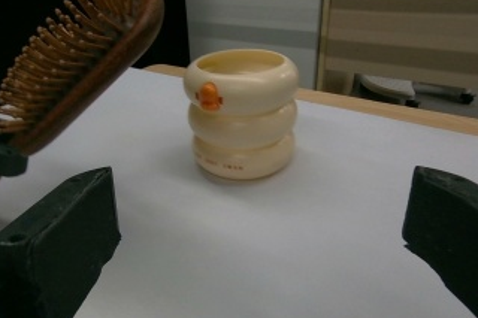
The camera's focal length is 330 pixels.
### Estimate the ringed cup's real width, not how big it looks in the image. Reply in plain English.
Measured across, the ringed cup comes to 96 millimetres.

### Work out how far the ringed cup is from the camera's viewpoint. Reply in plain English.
From the look of it, the ringed cup is 264 millimetres from the camera.

